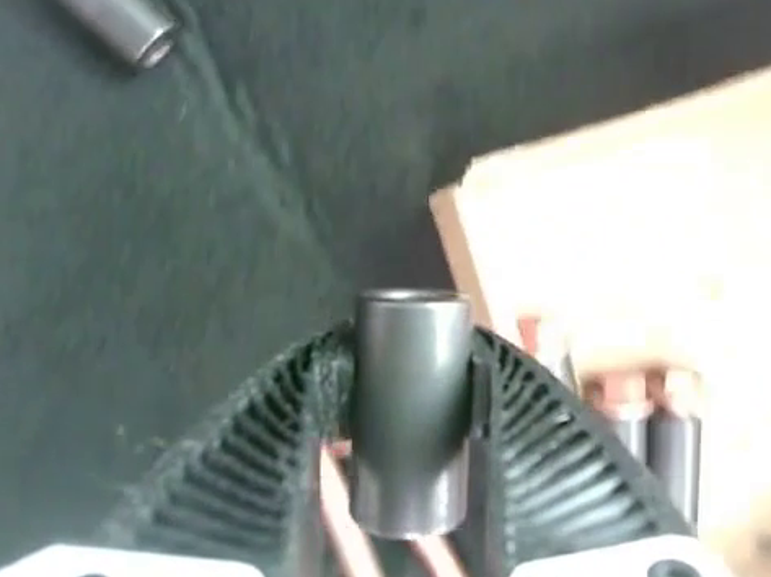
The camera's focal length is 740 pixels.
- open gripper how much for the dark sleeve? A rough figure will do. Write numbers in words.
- two centimetres
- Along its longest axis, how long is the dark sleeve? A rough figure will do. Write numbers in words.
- four centimetres
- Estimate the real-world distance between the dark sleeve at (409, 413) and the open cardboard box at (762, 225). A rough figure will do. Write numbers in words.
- twenty-one centimetres
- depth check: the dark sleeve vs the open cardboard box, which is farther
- the open cardboard box
